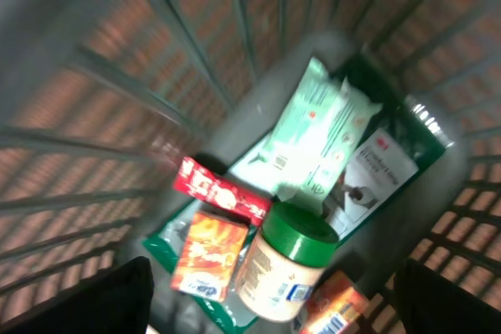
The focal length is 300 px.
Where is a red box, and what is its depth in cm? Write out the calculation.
Pixel: (218, 193)
Endpoints: (214, 205), (228, 180)
Apparent span = √((228 − 214)² + (205 − 180)²) = 29 px
True span ≈ 2.8 cm
Depth = focal length × true span / apparent span = 300 × 2.8 / 29 = 29.0 cm
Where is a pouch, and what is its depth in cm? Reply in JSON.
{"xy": [385, 167], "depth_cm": 31.2}
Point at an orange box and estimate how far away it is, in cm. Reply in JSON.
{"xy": [209, 252], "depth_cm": 27.2}
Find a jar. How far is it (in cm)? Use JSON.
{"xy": [283, 264], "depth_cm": 23.7}
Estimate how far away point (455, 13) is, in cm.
21.8
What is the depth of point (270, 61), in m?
0.284
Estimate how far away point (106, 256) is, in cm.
28.3
